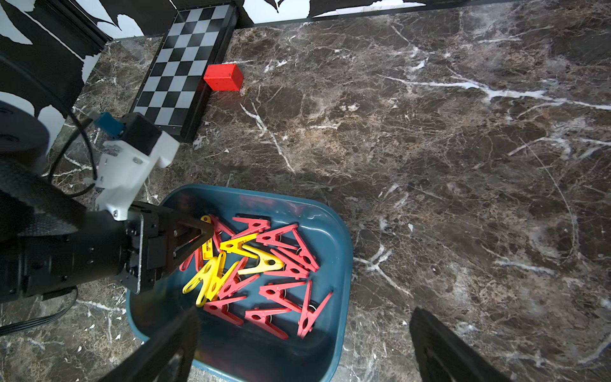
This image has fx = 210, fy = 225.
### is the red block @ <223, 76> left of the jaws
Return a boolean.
True

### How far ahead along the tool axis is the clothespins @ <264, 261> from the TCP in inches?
5.7

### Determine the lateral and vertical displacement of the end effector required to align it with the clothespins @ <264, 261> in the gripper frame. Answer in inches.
1.9 left, 4.0 down

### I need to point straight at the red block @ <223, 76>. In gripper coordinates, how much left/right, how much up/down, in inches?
5.4 left, 3.7 up

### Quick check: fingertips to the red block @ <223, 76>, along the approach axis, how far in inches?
13.6

